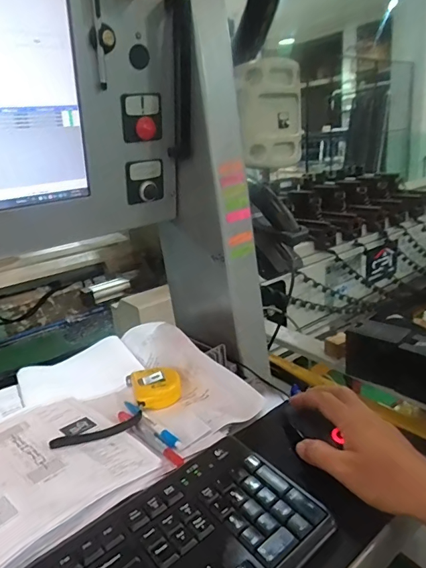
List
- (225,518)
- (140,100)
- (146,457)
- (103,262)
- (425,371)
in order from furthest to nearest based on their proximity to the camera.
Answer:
(103,262) → (425,371) → (140,100) → (146,457) → (225,518)

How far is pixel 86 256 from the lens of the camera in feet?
7.847

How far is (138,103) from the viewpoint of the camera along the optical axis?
556mm

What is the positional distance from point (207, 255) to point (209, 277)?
0.035 m

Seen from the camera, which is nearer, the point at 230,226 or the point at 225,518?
the point at 225,518

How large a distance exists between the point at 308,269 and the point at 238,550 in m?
2.055

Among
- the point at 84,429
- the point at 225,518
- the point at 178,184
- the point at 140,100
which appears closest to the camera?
the point at 225,518

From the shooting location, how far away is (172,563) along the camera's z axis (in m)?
0.339

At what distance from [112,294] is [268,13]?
58.85 inches

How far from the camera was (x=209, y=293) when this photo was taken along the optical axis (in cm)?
65.8

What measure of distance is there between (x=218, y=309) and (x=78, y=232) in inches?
9.31

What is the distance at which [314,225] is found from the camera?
2.239 meters

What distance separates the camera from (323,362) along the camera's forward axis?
50.66 inches

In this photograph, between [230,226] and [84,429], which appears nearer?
[84,429]

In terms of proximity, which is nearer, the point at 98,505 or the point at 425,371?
the point at 98,505

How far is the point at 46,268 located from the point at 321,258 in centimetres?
152.1

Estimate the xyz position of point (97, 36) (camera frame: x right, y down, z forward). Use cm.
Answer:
(-13.5, -28.9, 49.0)

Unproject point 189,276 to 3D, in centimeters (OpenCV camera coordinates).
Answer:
(-3.9, -1.3, 68.4)

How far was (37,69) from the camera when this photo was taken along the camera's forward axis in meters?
0.491

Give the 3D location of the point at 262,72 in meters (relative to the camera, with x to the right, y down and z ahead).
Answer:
(0.203, -0.864, 1.714)

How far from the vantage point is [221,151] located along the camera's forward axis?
0.582 meters

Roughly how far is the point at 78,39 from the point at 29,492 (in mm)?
488

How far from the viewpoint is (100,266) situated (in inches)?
100.28
